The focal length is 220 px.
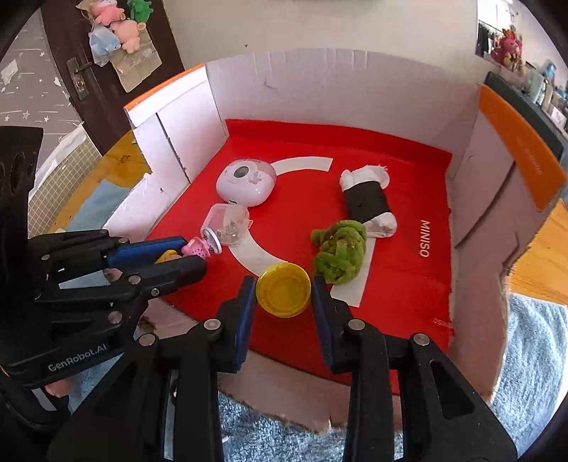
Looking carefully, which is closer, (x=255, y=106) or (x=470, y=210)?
(x=470, y=210)

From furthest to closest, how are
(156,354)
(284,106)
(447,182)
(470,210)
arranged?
(284,106) → (447,182) → (470,210) → (156,354)

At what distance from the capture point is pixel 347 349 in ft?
0.228

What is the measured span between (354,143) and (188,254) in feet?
0.600

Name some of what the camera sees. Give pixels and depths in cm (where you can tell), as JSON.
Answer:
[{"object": "yellow lid", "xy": [283, 293], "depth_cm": 11.9}, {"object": "table", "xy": [538, 269]}]

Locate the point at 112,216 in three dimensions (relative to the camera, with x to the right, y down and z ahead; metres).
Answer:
(-0.146, -0.009, 0.147)

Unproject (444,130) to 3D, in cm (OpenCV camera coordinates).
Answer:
(14.5, -8.6, 14.3)

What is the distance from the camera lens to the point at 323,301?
0.313ft

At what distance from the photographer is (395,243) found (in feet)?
0.478

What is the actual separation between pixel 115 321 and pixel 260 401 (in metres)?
0.067

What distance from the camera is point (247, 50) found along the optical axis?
0.960 m

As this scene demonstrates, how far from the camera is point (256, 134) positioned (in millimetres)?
240

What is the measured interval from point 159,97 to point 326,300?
209 millimetres

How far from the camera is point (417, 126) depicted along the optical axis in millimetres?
156

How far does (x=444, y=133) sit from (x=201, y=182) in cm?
24.7

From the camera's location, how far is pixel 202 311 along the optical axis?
0.134m

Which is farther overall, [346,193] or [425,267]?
[346,193]

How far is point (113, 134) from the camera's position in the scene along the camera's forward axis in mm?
872
